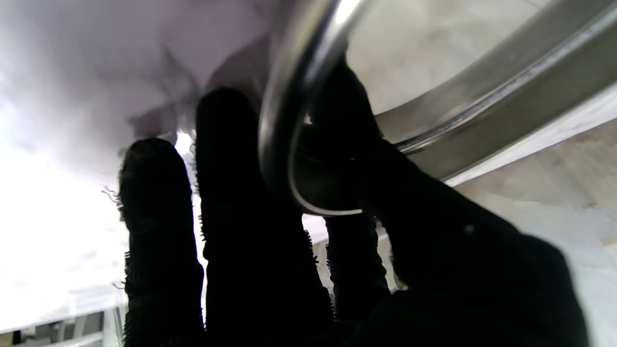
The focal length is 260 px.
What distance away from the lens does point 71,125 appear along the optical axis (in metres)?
0.064

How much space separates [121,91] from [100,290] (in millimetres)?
270

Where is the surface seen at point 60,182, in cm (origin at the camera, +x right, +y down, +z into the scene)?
(-7.7, 0.2, 8.3)

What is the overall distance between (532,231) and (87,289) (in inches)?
25.07

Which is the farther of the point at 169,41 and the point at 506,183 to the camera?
the point at 506,183

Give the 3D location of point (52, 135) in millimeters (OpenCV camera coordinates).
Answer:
(-63, -10, 65)

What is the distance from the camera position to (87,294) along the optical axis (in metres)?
0.245

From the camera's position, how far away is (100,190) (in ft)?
0.312

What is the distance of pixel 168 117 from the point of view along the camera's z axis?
0.072 metres

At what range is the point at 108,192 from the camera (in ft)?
0.320

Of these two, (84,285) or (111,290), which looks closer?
(84,285)

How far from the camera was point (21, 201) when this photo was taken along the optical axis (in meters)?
0.085

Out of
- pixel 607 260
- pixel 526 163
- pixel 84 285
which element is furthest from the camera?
pixel 526 163

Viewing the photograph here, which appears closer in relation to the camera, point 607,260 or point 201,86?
point 201,86

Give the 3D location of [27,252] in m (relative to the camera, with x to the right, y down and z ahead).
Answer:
(-0.129, 0.036, 0.121)

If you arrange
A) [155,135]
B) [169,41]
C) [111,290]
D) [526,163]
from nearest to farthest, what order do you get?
[169,41]
[155,135]
[111,290]
[526,163]

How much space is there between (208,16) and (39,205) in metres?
0.092

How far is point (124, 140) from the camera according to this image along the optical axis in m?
0.075

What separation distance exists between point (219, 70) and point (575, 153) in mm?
640

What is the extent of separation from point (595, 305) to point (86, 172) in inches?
25.27

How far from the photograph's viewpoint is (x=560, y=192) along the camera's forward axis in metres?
0.455

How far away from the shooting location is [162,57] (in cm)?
5.6

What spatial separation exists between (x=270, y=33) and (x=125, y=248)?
16.5cm
